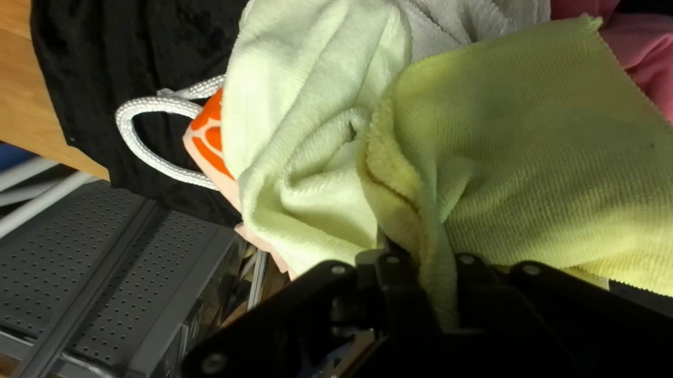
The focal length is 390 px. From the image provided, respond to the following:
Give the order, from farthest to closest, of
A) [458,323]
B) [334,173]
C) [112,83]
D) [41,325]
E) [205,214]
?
[41,325], [205,214], [112,83], [334,173], [458,323]

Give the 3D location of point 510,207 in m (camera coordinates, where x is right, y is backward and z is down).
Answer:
(0.066, -0.148, 0.006)

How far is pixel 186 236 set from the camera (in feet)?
3.86

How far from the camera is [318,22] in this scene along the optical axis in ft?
0.78

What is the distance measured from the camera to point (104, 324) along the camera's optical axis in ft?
2.95

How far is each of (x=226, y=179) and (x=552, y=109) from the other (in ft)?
0.77

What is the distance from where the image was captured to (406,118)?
167 millimetres

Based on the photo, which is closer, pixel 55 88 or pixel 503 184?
pixel 503 184

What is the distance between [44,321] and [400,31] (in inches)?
38.86

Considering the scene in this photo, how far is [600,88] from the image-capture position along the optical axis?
167 mm

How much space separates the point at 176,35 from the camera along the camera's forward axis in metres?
0.33

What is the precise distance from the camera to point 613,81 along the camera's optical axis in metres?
0.17

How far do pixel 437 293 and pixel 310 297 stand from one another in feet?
0.13

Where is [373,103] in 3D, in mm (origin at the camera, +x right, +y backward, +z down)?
(22, -233, -53)

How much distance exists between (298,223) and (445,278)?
0.11 metres

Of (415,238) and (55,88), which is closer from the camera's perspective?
(415,238)

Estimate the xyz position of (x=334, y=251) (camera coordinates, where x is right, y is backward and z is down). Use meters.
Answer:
(-0.002, -0.207, 0.032)

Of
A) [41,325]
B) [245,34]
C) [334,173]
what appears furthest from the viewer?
[41,325]

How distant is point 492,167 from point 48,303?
3.429 ft

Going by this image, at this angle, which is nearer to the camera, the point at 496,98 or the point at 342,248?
the point at 496,98

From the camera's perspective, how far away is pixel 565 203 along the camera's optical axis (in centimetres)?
14.5

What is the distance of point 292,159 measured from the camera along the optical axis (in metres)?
0.21

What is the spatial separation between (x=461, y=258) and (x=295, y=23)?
0.20m
